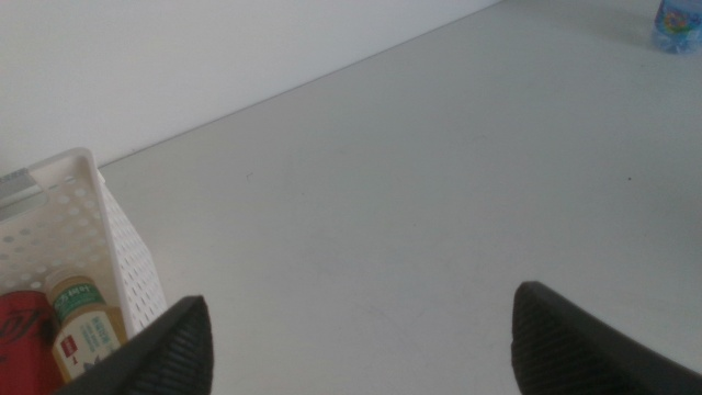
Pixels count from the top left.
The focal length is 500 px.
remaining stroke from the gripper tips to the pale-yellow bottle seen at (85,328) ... 236mm
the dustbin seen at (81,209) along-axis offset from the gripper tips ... 326mm
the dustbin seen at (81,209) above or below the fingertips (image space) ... above
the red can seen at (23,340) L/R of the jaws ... left
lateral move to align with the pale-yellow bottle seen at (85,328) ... left: 216mm
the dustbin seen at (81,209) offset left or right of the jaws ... left: 251mm
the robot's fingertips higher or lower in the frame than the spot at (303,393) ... higher
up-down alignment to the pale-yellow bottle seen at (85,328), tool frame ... down: 168mm
